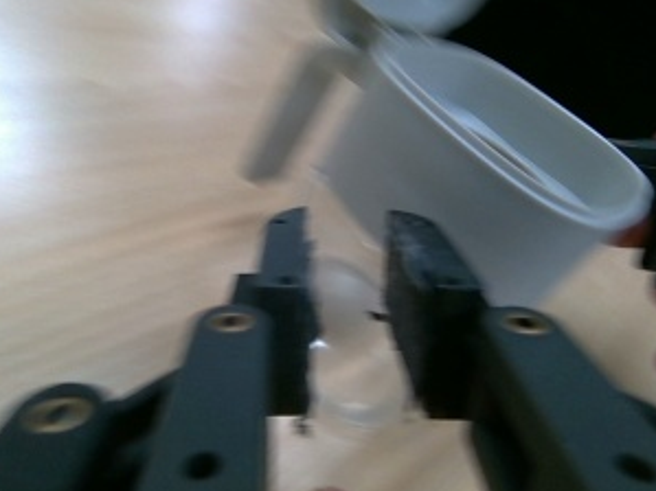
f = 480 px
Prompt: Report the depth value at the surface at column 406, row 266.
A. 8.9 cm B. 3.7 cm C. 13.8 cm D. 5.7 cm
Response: A

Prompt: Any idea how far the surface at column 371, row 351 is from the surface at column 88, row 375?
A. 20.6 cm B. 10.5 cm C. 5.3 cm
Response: B

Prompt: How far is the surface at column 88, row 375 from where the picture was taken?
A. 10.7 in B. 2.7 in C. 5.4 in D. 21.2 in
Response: C

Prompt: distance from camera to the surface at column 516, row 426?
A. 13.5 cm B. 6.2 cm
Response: B

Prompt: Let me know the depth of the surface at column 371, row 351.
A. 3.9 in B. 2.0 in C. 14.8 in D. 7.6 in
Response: D

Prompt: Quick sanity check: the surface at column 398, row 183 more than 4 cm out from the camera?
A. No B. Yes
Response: B

